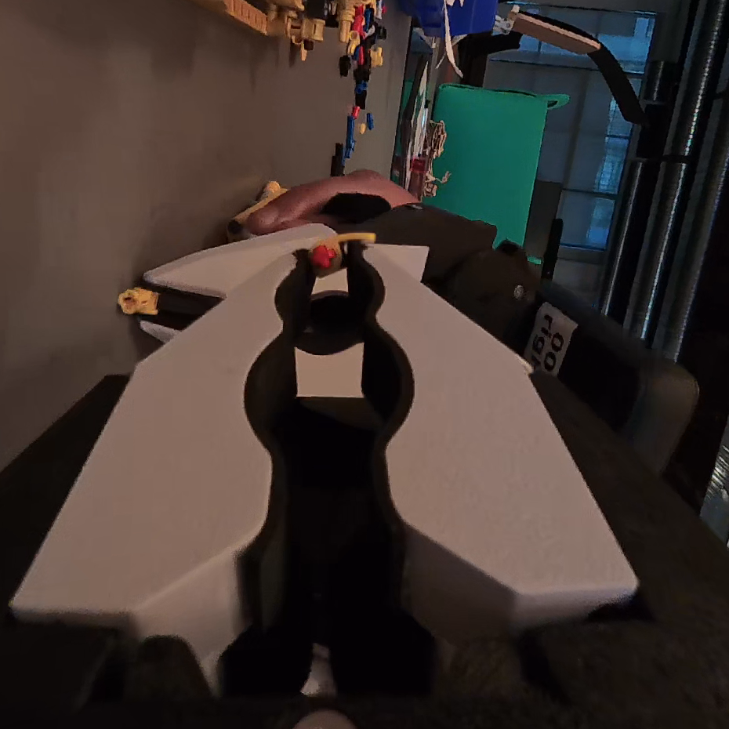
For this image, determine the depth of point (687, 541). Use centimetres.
7.4 centimetres

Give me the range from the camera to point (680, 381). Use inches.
8.1 inches

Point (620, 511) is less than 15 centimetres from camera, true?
Yes

